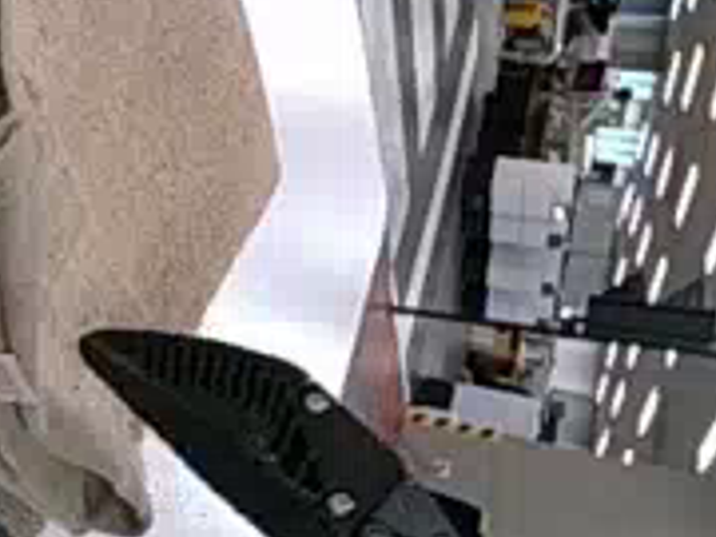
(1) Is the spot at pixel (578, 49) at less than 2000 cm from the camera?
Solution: Yep.
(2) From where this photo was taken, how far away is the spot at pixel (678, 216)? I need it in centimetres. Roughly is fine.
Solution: 886 cm.
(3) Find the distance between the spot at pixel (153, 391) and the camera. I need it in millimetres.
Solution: 194 mm.
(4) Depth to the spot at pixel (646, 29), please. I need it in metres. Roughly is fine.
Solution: 9.56 m.
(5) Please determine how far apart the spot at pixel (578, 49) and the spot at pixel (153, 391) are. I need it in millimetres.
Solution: 9187 mm.
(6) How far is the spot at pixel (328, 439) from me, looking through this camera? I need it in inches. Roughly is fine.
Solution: 8 in.
